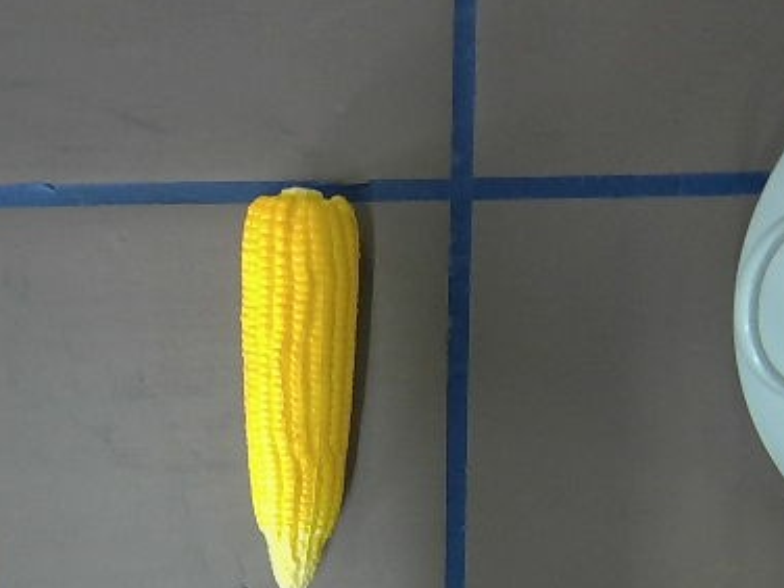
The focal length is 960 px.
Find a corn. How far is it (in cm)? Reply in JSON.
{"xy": [299, 242], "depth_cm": 40.1}
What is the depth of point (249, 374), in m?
0.421
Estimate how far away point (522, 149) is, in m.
0.433
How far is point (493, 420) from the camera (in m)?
0.457
